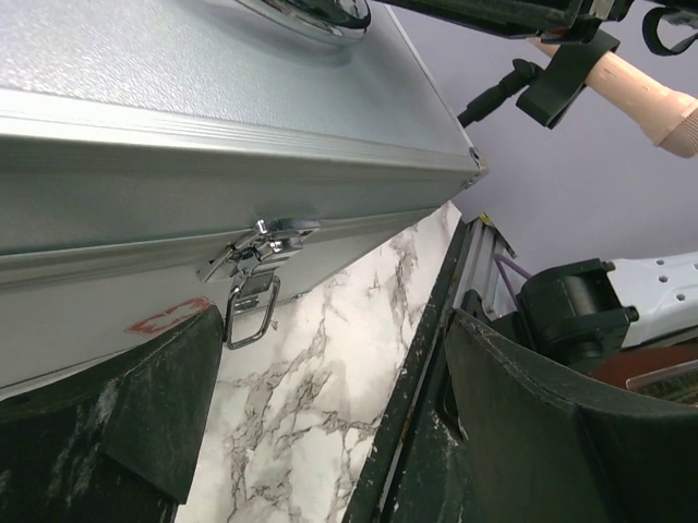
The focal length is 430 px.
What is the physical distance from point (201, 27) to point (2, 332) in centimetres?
9.6

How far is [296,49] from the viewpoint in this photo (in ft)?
0.43

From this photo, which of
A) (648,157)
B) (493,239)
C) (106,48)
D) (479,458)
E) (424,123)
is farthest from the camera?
(493,239)

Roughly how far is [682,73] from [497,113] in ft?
0.70

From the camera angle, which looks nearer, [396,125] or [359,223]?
[396,125]

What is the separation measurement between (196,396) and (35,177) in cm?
7.7

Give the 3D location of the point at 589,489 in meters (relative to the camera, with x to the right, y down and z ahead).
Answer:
(0.035, 0.033, 0.063)

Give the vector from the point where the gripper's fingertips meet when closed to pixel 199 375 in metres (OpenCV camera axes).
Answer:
(-0.039, 0.013, -0.024)

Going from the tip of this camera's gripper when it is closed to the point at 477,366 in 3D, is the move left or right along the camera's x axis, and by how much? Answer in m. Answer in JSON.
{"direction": "right", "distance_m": 0.040}

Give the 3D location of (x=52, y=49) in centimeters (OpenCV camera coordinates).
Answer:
(-4.8, -3.5, 6.8)

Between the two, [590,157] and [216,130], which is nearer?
[216,130]

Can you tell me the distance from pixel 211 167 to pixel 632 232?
684 mm

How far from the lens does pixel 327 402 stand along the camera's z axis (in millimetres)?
284

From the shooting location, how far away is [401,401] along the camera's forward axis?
34.3cm

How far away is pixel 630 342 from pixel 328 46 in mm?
344

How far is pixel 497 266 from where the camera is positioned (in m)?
0.57

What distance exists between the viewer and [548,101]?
0.43 meters

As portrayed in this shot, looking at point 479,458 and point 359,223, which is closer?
point 479,458

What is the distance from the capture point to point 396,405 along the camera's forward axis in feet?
1.10

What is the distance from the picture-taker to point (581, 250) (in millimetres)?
655

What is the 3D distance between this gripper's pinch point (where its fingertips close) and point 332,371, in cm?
16.2

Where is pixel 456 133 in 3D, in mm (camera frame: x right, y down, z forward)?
(51, -65, 207)

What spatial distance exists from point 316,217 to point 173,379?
0.07 metres

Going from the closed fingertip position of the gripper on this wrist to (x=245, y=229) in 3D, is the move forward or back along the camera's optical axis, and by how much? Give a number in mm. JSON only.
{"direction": "back", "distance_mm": 20}

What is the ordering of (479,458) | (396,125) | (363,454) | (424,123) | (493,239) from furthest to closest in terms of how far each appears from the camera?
(493,239), (363,454), (424,123), (396,125), (479,458)

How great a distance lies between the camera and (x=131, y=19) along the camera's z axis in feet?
0.28

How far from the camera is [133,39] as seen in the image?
8.2 centimetres
